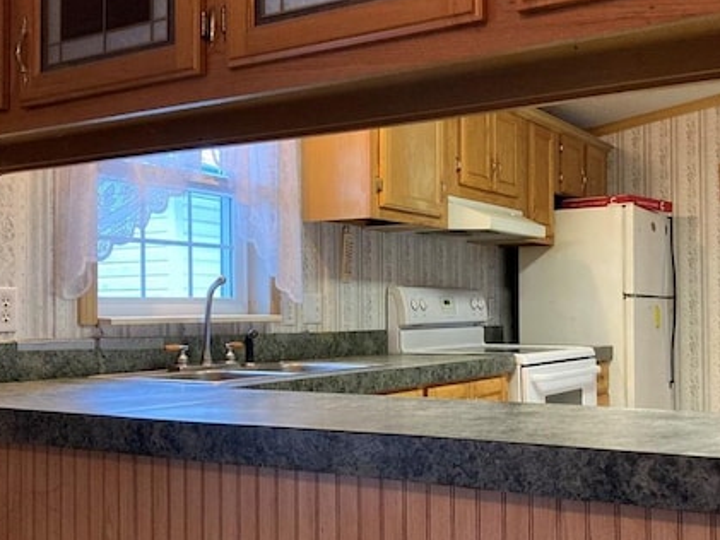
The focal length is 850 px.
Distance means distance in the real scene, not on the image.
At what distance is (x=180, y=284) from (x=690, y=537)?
2153 millimetres

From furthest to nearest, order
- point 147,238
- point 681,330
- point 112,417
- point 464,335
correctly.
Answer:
point 681,330
point 464,335
point 147,238
point 112,417

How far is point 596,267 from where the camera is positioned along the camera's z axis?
4146mm

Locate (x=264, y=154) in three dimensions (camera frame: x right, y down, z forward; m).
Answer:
(-0.31, -0.38, 2.80)

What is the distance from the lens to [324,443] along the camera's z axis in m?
1.11

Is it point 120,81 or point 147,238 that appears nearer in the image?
point 120,81

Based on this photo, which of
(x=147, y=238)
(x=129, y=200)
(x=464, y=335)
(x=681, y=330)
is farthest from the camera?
(x=681, y=330)

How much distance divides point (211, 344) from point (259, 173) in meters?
0.58

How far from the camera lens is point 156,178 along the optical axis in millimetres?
2362

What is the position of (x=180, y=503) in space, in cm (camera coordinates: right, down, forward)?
(-27, 36, 131)

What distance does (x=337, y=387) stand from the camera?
220cm

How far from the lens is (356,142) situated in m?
2.98

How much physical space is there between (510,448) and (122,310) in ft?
5.92

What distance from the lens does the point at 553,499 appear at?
96 cm

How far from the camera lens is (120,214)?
2307 mm

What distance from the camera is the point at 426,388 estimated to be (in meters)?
2.68

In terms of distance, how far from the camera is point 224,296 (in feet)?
9.67

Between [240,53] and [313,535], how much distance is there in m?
0.79

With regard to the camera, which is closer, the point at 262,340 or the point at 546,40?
the point at 546,40

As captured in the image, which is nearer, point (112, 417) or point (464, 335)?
point (112, 417)

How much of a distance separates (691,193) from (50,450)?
414 centimetres

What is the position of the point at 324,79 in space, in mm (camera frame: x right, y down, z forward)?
(-55, -296, 1335)

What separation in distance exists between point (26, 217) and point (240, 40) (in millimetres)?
1034
